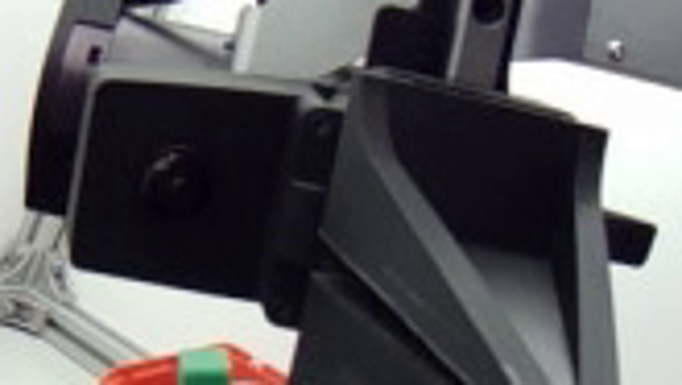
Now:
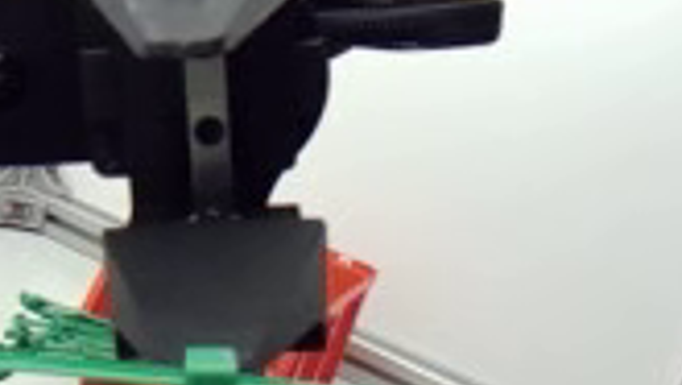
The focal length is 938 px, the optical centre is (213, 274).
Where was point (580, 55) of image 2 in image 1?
hidden
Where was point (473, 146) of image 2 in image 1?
hidden
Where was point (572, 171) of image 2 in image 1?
hidden
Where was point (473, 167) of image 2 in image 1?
hidden
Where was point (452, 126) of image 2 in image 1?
hidden
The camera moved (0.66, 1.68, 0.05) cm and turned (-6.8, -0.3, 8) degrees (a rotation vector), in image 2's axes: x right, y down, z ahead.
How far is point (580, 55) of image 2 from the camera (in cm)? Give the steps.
Match in image 1: hidden, so can't triangulate
Estimated depth ≈ 73.8 cm
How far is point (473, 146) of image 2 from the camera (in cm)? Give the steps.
Match in image 1: hidden, so can't triangulate
Estimated depth ≈ 79.6 cm
